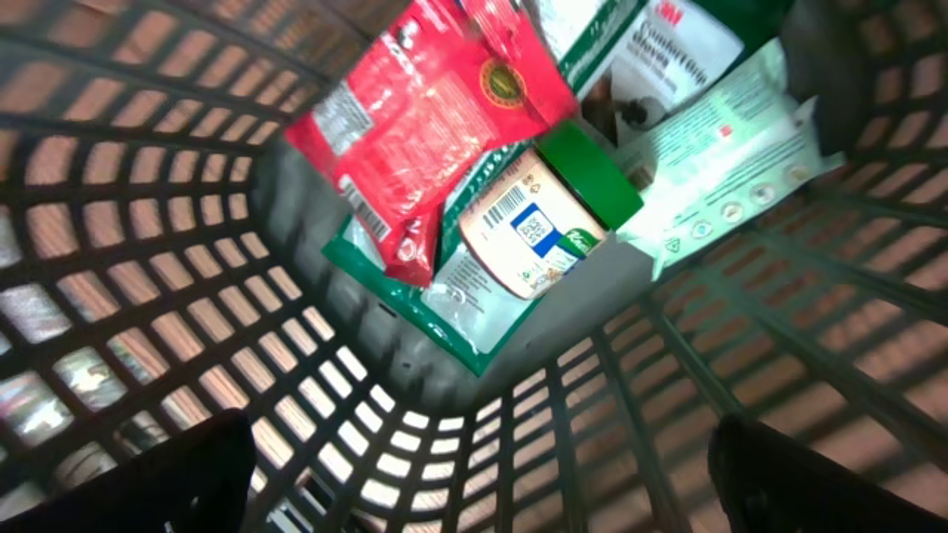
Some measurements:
Prompt: Give me the width of the green ribbed lid, please. Give it in millimetres. Use a full sentence.
Response: The estimated width of the green ribbed lid is 22 millimetres.

Prompt: Estimate how far from the lens the green ribbed lid is. Give it in millimetres. Use a full sentence.
Response: From the lens, the green ribbed lid is about 237 millimetres away.

Prompt: Please tell me the depth of the barcode seen at (508, 202) as seen from the camera. Give it in millimetres. Use a full sentence.
Response: Seen from the camera, the barcode seen at (508, 202) lies at a depth of 247 millimetres.

Prompt: How long is the green ribbed lid in reality in millimetres? Use a full sentence.
Response: Taking its longest dimension, the green ribbed lid measures about 58 millimetres.

